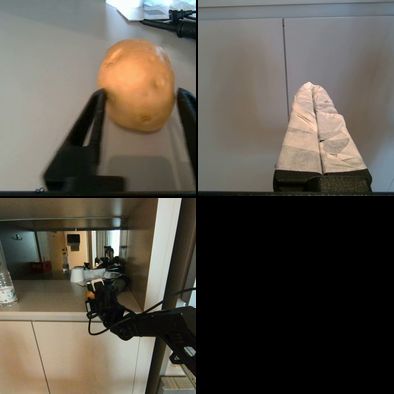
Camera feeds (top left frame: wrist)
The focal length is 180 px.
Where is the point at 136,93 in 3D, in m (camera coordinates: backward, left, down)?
(-0.121, -0.027, -0.003)

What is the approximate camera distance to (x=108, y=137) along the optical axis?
138mm

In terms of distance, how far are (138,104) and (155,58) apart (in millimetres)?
38

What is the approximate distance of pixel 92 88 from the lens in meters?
0.18

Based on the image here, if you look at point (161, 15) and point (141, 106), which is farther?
point (161, 15)

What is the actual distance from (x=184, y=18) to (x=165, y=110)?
29.7 cm

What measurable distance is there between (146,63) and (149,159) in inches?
2.76

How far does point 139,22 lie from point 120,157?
319 millimetres

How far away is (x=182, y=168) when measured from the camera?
11.6cm

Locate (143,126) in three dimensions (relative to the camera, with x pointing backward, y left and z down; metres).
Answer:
(-0.130, -0.034, 0.021)

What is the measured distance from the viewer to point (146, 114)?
0.405 feet

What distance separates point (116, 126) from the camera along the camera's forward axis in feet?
0.47

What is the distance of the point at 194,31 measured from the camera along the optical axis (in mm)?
286

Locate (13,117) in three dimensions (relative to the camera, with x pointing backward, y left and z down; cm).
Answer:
(-14.9, 6.5, 1.5)

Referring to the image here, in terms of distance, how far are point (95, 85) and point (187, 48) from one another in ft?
0.63

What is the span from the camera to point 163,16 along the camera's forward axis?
0.37 metres

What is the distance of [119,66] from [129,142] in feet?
0.19

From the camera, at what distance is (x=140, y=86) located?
12.0 cm

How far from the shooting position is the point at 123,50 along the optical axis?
13.7cm
